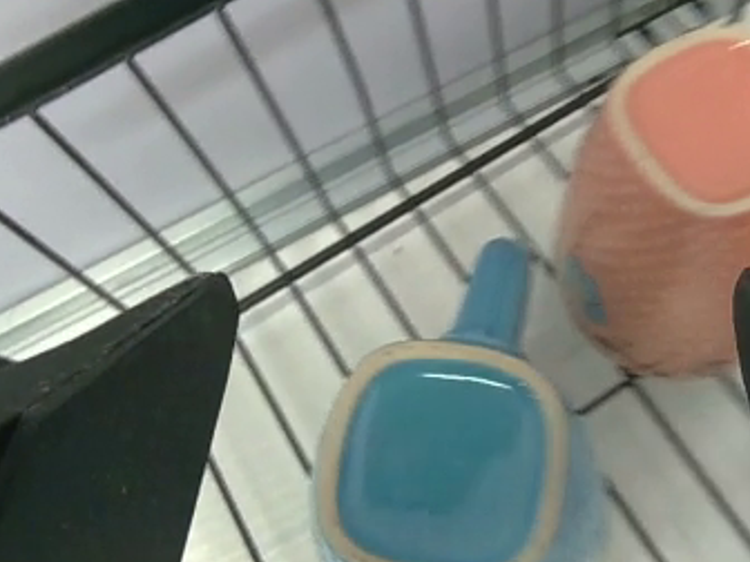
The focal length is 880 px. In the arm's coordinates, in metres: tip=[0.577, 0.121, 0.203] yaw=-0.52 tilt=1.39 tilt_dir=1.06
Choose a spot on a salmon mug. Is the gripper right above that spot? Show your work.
Salmon mug: at (715, 148)
Spot straight below the gripper: (485, 376)
Offset right in the picture ≈ 0.055 m
Offset up in the picture ≈ 0.055 m
Picture right, in the arm's axes = (cos(yaw), sin(yaw)) = (cos(-0.52), sin(-0.52)) = (0.868, -0.497)
Picture up, in the arm's axes = (-sin(yaw), cos(yaw)) = (0.497, 0.868)
Move = offset right × picture right + offset up × picture up = 0.055 × (0.868, -0.497) + 0.055 × (0.497, 0.868) = (0.075, 0.020) m
Target = tip + move = (0.577, 0.121) + (0.075, 0.020) = (0.652, 0.141) m
Distance to move = √(0.075² + 0.020²) = 0.078 m
Lined up (within 0.02 m)? 0.078 ≥ 0.02, so no
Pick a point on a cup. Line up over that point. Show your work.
Cup: at (460, 509)
Spot straight below the gripper: (485, 376)
Offset right in the picture ≈ -0.005 m
Offset up in the picture ≈ -0.027 m
Picture right, in the arm's axes = (cos(yaw), sin(yaw)) = (cos(-0.52), sin(-0.52)) = (0.868, -0.497)
Picture up, in the arm's axes = (-sin(yaw), cos(yaw)) = (0.497, 0.868)
Move = offset right × picture right + offset up × picture up = -0.005 × (0.868, -0.497) + (-0.027) × (0.497, 0.868) = (-0.018, -0.021) m
Target = tip + move = (0.577, 0.121) + (-0.018, -0.021) = (0.559, 0.100) m
Distance to move = √((-0.018)² + (-0.021)²) = 0.028 m
Lined up to begin with (within 0.02 m)? 0.028 ≥ 0.02, so no
